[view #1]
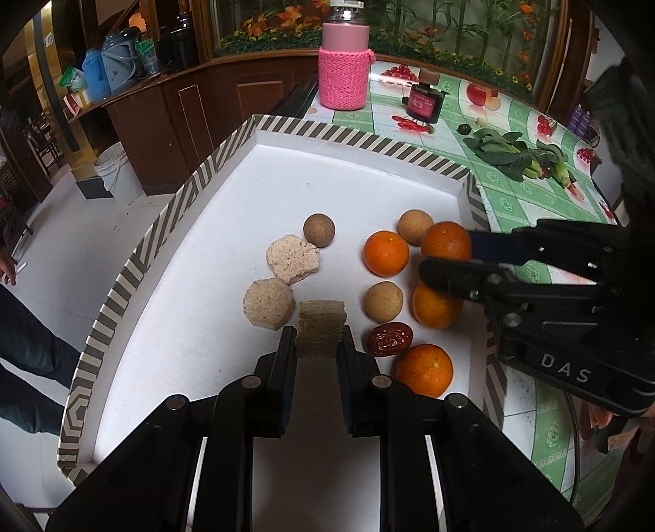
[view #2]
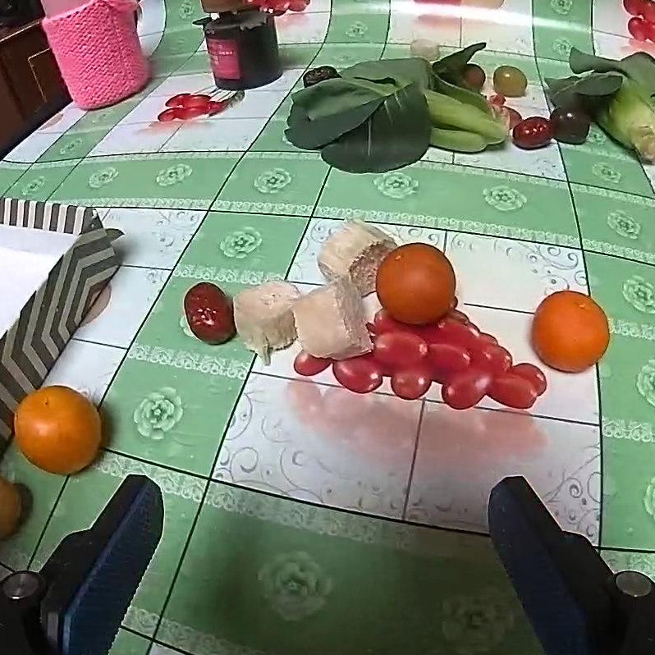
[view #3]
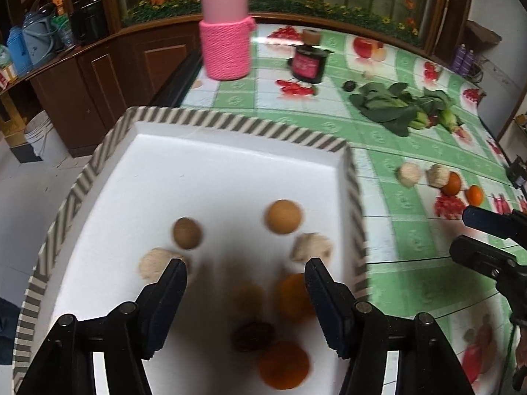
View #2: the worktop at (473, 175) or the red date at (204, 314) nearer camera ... the red date
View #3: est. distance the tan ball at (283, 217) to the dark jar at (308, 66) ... 28.2 centimeters
